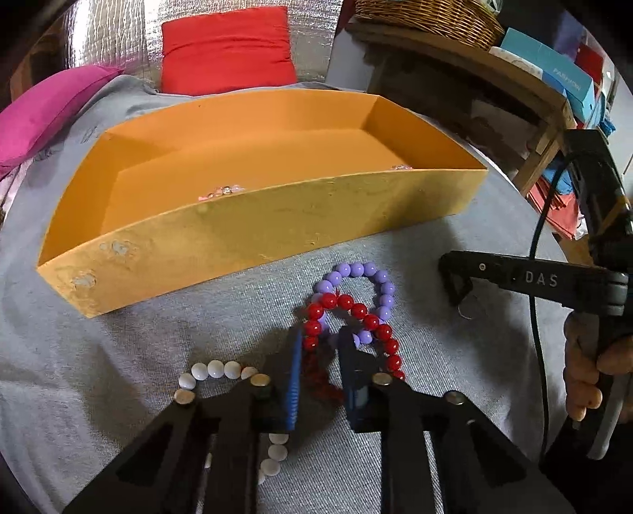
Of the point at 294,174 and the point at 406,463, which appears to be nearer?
the point at 406,463

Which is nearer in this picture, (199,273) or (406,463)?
(406,463)

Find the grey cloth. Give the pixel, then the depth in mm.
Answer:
[118,348], 109 mm

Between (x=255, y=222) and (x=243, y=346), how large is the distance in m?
0.068

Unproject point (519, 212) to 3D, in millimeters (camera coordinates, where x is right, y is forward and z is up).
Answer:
(340, 292, 99)

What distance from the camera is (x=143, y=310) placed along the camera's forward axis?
0.127m

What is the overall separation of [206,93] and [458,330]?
2.283 ft

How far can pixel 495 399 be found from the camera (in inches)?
4.66

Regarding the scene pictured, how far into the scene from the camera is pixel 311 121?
27.4 cm

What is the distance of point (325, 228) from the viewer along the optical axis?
15.2 cm

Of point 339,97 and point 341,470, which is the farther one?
point 339,97

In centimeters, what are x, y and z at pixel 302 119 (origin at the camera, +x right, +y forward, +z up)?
(-1.8, 26.6, 19.4)

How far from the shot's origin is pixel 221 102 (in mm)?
205

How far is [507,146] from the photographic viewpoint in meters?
0.520

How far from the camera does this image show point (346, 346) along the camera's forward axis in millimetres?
101

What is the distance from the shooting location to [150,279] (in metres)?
0.117

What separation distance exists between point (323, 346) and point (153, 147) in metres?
0.277

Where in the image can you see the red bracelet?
(357, 313)

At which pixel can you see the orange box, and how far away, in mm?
(253, 233), 128 mm

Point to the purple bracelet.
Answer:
(368,272)

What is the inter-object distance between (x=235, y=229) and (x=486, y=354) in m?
0.187
